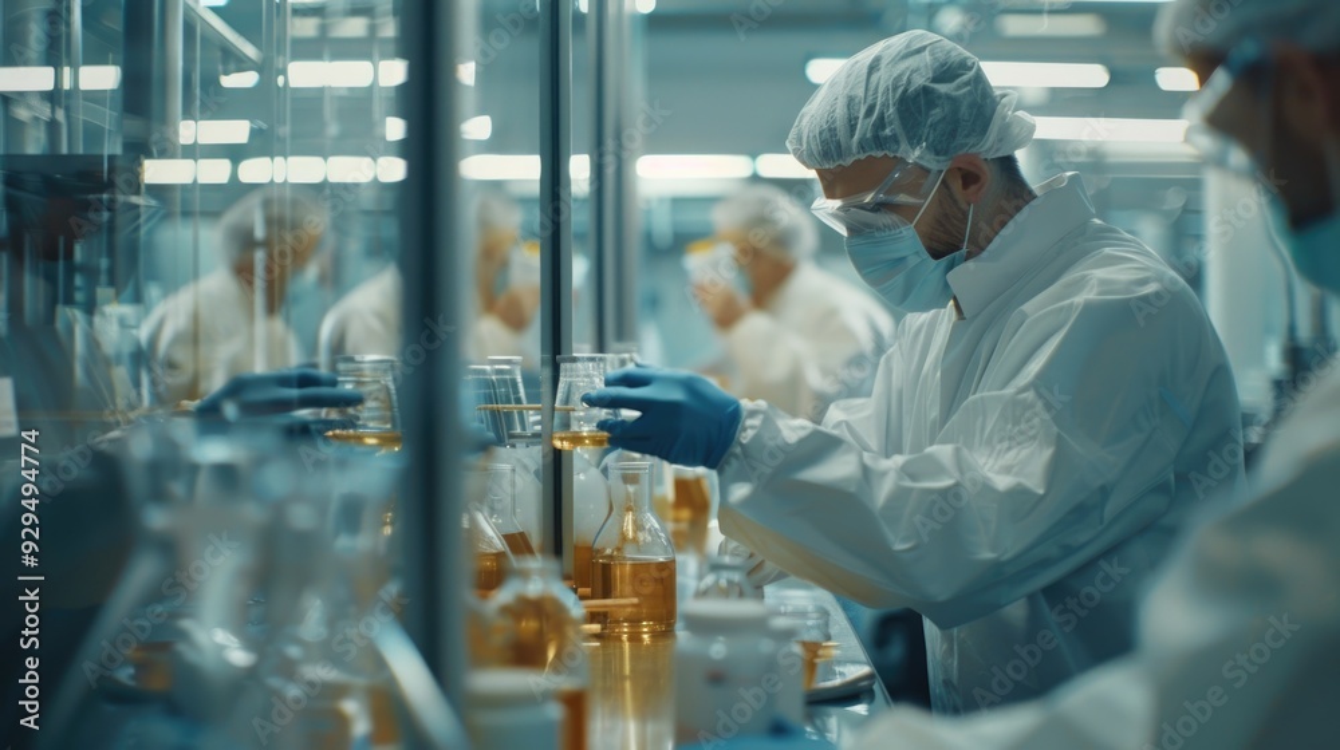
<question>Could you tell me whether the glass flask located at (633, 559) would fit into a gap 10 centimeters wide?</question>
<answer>yes</answer>
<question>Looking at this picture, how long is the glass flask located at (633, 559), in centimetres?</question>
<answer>15 centimeters</answer>
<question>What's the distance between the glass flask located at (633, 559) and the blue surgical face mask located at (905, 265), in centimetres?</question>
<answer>38 centimeters</answer>
